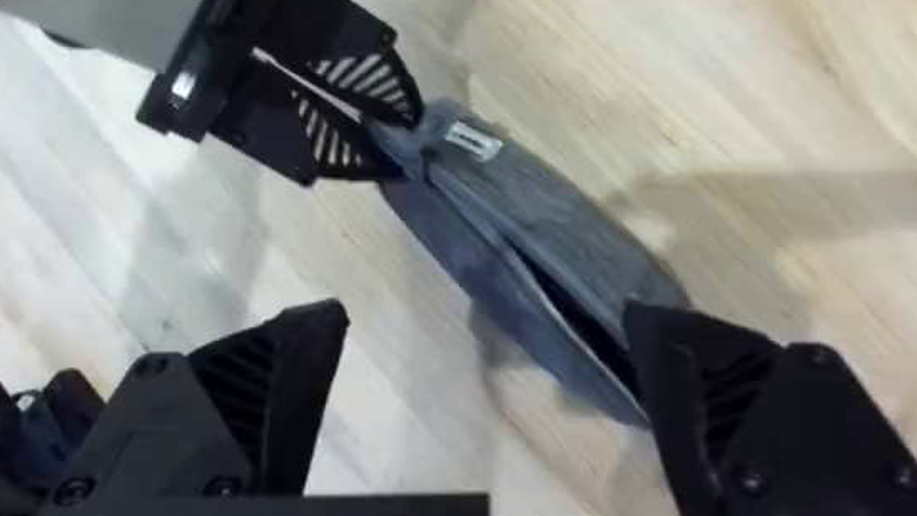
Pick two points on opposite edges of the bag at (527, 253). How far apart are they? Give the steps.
Physical size ≈ 8.5 cm
Edge pixels: (480, 305), (583, 194)
Size in pixels = √((583 - 480)² + (305 - 194)²) = 151 px
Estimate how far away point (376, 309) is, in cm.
41.3
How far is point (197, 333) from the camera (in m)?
0.452
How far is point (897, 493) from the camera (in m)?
0.104
